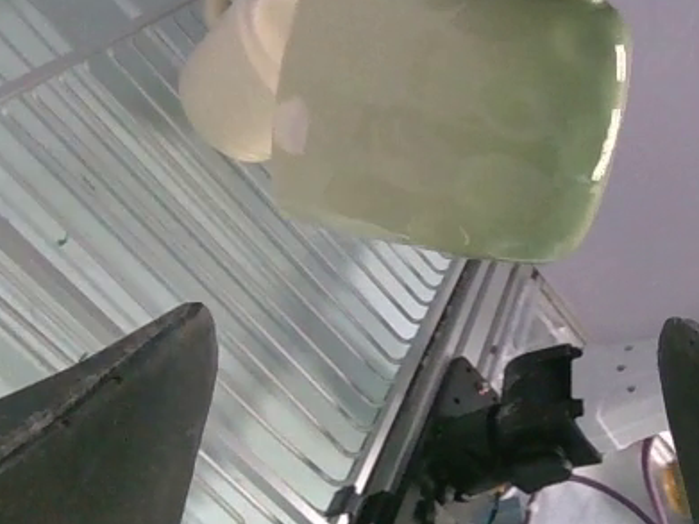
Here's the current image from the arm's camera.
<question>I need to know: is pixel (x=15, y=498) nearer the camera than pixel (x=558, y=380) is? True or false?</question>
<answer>true</answer>
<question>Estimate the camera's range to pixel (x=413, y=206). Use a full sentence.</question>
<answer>Seen from the camera, pixel (x=413, y=206) lies at a depth of 20.2 cm.</answer>
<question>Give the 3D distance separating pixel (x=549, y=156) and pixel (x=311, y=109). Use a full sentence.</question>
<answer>The distance of pixel (x=549, y=156) from pixel (x=311, y=109) is about 6.3 cm.</answer>
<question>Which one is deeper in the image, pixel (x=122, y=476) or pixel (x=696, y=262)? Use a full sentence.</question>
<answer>Seen from the camera, of pixel (x=696, y=262) and pixel (x=122, y=476) the further one is pixel (x=696, y=262).</answer>
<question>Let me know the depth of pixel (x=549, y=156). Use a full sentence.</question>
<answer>Pixel (x=549, y=156) sits 18.9 cm from the camera.</answer>
